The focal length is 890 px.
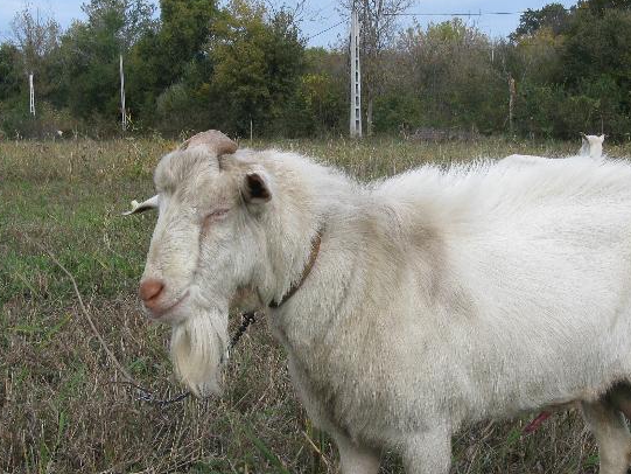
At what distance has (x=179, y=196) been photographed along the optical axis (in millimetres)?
2609

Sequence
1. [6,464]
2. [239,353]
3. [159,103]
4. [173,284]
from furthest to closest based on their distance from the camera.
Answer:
[159,103] → [239,353] → [6,464] → [173,284]

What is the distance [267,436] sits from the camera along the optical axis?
12.9ft

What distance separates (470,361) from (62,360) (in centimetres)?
269

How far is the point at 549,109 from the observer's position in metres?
28.6

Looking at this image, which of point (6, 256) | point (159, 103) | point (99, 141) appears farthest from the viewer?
point (159, 103)

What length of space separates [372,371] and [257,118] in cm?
3003

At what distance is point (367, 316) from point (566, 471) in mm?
1533

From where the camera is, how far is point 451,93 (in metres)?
35.0

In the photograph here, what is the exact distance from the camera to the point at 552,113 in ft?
93.8

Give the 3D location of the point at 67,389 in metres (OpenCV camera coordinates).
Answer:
(-1.20, 0.74, 4.28)

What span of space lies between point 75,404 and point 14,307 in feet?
6.56

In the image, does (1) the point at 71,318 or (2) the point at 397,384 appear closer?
(2) the point at 397,384

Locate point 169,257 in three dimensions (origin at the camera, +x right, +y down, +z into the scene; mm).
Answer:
(-415, 59, 2530)

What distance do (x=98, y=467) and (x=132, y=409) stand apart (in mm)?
319

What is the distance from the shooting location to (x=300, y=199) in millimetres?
2822

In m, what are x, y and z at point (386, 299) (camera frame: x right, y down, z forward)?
(0.23, 0.20, 2.87)

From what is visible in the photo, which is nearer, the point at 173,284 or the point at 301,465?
the point at 173,284

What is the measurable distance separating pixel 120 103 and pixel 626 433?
46638 millimetres

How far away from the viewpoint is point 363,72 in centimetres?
3367

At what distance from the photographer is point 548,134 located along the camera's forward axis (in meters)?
28.3

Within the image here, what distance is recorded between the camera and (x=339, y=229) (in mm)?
2889

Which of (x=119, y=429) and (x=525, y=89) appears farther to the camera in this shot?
(x=525, y=89)
